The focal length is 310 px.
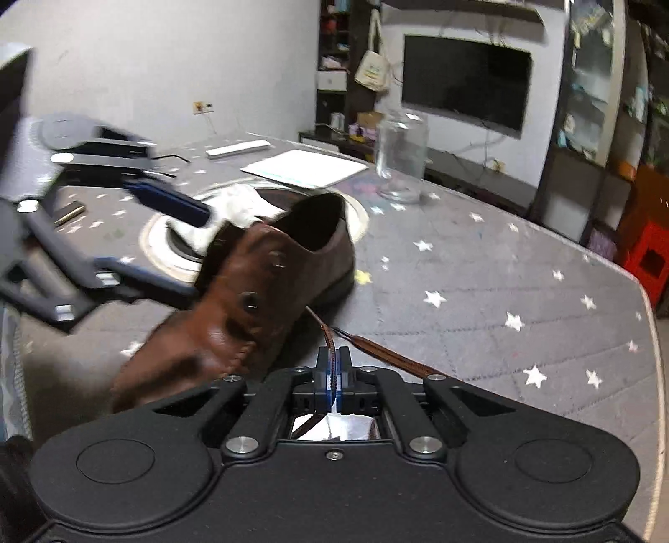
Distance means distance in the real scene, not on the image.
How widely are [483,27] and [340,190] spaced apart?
2196mm

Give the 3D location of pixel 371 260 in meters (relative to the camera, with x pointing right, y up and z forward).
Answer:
(0.040, 0.019, 0.345)

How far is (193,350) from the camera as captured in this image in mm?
169

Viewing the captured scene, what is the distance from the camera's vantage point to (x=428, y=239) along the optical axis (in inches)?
15.36

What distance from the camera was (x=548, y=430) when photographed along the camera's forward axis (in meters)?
0.050

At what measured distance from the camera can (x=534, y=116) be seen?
1.613 m

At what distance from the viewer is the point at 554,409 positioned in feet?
0.621

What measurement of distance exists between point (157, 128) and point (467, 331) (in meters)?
2.231

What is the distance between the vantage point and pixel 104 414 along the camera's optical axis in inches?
6.69

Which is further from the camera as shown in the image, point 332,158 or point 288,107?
point 288,107

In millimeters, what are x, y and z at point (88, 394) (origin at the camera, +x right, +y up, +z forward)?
(-199, -95, 180)

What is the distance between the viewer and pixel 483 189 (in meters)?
1.675

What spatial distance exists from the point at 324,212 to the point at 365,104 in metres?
2.624

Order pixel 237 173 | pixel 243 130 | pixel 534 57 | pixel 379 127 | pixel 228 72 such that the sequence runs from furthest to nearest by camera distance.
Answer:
pixel 243 130 > pixel 228 72 > pixel 534 57 > pixel 237 173 > pixel 379 127

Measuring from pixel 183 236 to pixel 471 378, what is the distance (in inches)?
14.20

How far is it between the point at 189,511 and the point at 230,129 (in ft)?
8.216

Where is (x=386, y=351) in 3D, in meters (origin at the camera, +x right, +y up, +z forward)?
(0.041, -0.059, 0.240)

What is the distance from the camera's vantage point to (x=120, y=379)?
0.151 m

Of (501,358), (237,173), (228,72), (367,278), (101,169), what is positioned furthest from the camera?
(228,72)

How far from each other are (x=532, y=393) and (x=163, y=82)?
234.0 centimetres

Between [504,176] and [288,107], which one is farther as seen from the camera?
[288,107]

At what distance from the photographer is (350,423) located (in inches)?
7.50
